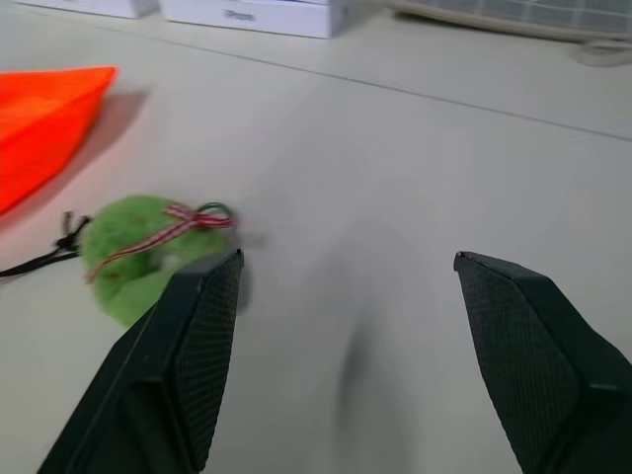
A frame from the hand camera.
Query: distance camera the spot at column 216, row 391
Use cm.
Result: approx. 7.7 centimetres
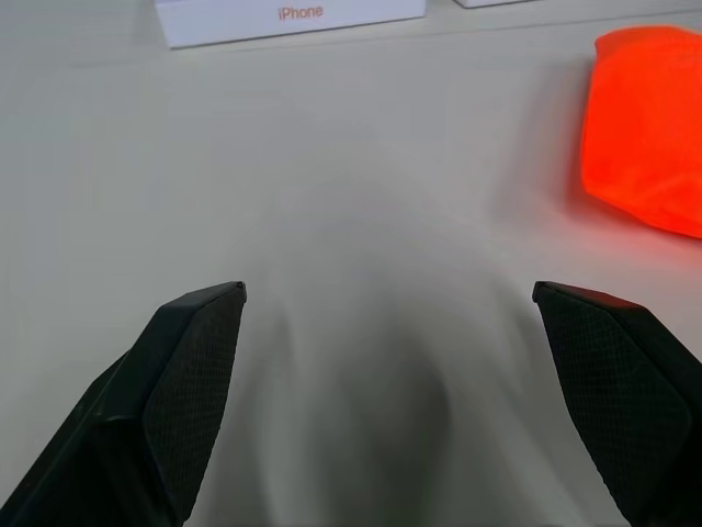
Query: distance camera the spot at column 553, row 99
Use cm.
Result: approx. 20.3 centimetres
